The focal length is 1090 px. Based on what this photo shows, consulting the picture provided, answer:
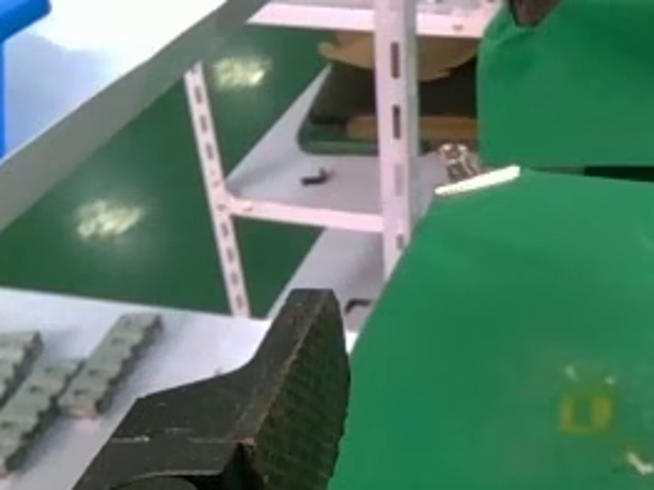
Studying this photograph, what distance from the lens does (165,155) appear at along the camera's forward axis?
276.4cm

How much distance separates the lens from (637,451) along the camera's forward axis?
619 mm

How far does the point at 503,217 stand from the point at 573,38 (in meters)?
0.572

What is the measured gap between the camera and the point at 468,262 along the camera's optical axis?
796 millimetres

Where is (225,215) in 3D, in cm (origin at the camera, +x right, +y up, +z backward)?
(-15.3, 4.9, -187.8)

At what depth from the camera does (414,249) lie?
816 millimetres

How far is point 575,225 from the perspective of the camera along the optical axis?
822 mm

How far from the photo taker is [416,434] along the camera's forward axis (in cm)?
65.7

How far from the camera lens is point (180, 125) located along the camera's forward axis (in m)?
2.884

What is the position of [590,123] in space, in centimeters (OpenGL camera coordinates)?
(34.5, 16.1, -139.3)

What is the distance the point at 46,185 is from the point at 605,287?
1.482 feet

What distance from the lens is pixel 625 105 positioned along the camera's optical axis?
4.478ft

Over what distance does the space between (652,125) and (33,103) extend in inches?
42.69

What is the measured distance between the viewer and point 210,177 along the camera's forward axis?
1.850 meters

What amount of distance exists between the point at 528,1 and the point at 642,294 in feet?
1.628

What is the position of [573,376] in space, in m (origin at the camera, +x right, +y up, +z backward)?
(0.157, -0.085, -0.679)
